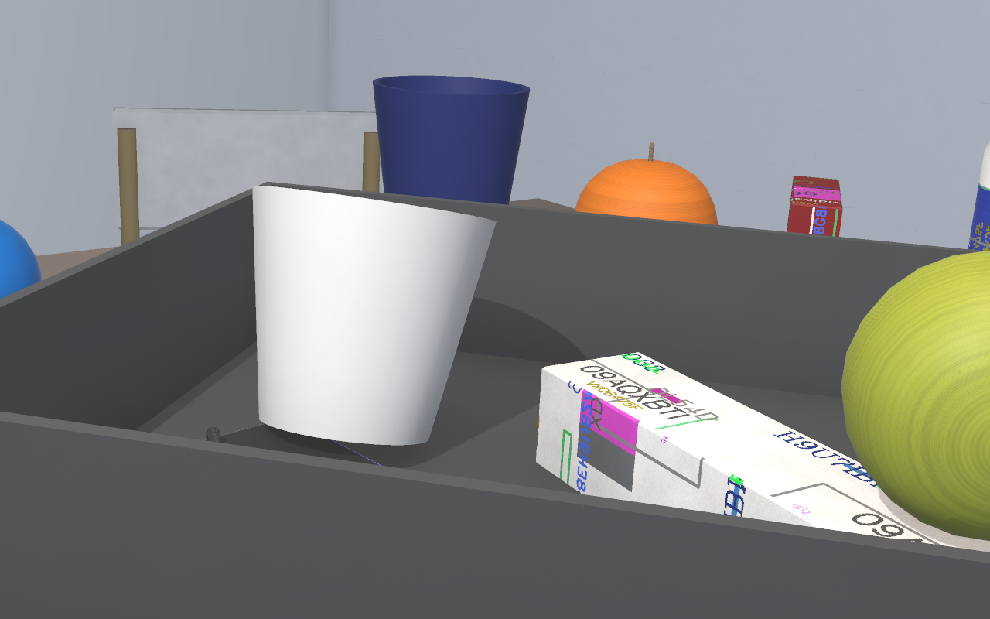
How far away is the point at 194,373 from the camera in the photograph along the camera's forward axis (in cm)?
51.6

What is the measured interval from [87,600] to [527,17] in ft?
13.436

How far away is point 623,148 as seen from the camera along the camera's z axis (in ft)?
13.663

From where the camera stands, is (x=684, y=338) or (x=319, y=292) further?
(x=684, y=338)

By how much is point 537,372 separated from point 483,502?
29.0cm

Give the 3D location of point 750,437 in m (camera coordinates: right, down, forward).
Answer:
(0.082, 0.041, 0.392)

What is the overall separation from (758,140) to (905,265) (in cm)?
349.5

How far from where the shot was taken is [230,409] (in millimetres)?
495

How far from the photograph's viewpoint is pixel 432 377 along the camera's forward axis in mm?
442

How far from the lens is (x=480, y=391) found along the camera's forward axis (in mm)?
529

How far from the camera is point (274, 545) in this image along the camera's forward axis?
0.283 m

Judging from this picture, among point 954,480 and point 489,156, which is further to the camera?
point 489,156

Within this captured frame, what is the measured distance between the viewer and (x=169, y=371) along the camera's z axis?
49.3 centimetres

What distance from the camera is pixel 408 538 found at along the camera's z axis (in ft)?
0.902

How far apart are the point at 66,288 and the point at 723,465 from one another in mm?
224

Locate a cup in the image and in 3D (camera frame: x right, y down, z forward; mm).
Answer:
(359, 312), at (-47, 1, 420)

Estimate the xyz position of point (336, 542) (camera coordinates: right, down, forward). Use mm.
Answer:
(-36, 53, 279)

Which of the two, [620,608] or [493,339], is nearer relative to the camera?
[620,608]
